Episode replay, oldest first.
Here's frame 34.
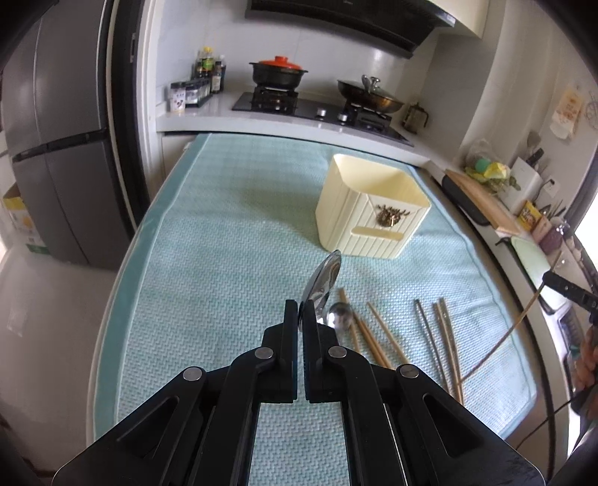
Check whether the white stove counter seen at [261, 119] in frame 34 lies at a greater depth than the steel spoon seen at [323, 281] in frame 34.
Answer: yes
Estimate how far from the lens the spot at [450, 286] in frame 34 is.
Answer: approximately 39.3cm
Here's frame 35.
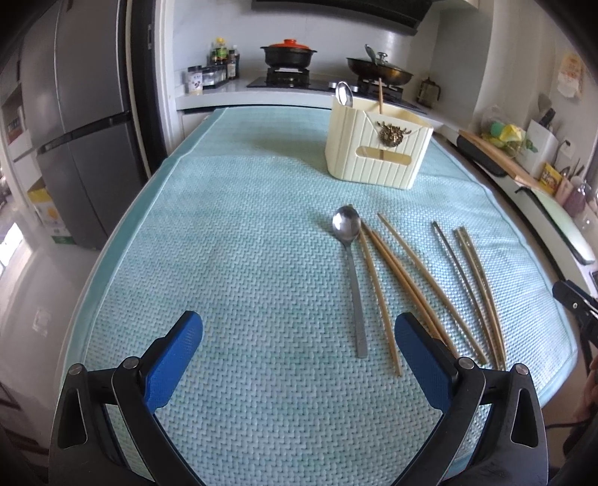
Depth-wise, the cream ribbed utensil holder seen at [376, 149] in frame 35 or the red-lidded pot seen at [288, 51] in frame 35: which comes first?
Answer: the cream ribbed utensil holder
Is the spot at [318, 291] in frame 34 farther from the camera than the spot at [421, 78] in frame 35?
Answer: no
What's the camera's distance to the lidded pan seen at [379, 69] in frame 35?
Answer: approximately 70.7cm
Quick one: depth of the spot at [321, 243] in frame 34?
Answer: approximately 39.2cm
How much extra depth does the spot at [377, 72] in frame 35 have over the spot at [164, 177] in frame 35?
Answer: approximately 38.3cm
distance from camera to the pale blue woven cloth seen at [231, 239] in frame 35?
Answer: approximately 26.1cm
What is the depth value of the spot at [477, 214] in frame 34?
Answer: approximately 55.6cm
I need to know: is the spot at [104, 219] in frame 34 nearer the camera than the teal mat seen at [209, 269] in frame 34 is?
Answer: no
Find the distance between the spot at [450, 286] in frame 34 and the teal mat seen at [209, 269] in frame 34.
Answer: approximately 45.1cm
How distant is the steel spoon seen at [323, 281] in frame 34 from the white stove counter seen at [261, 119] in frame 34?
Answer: approximately 68.3cm
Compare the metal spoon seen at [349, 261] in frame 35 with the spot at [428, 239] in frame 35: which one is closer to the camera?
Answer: the metal spoon seen at [349, 261] in frame 35
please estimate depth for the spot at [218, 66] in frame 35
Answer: approximately 72.1cm
